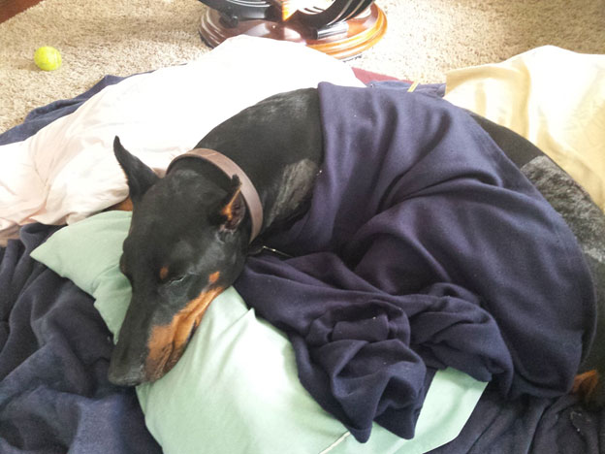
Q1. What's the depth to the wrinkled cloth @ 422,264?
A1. 1.22 m

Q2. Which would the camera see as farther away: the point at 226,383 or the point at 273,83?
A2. the point at 273,83

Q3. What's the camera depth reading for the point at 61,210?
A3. 1.41 m

